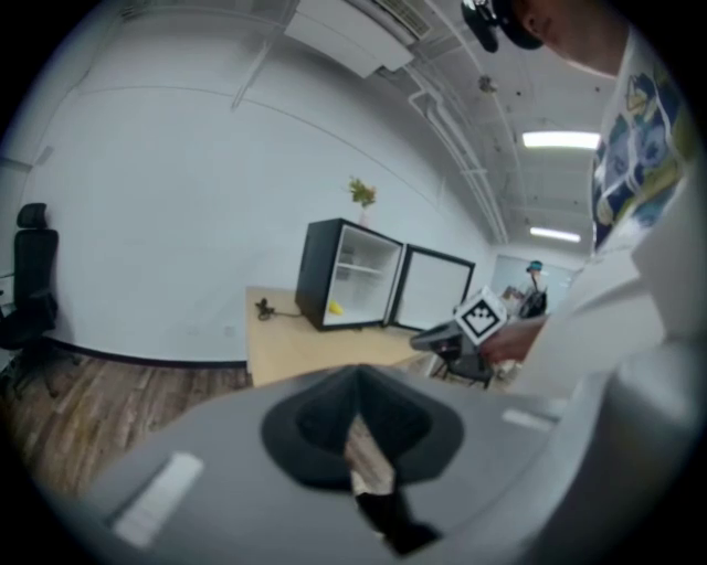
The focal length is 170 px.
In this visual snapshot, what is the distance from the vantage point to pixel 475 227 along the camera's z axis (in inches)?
132.00

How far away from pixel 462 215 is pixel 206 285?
3.915m

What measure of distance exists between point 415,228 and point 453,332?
6.682 ft

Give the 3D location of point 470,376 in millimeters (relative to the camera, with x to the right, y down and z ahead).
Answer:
(971, 795, 1129)

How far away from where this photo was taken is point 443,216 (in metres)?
2.418

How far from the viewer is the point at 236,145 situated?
0.811 m

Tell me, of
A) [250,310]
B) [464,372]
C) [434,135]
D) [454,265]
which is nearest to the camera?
[250,310]

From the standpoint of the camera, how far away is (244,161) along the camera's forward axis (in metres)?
0.882

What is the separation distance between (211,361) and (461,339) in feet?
5.381

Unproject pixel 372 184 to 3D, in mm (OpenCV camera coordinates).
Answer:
(182, -989, 1530)

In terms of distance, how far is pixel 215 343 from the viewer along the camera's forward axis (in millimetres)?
1036

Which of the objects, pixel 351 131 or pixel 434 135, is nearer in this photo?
pixel 351 131

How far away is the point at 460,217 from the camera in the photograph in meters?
2.780

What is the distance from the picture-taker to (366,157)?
1.411m

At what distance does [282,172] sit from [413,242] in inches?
66.25

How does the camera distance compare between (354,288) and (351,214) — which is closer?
(354,288)

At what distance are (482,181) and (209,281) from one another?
12.438ft

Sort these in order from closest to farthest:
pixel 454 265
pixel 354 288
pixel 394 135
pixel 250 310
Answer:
pixel 250 310 → pixel 454 265 → pixel 354 288 → pixel 394 135

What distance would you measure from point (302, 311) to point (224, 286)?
0.691m

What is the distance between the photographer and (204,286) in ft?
3.058

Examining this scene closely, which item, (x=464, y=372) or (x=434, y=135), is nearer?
(x=464, y=372)

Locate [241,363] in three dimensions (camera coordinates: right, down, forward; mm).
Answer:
(-959, 687, 1171)

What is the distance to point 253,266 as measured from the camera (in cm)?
110.4
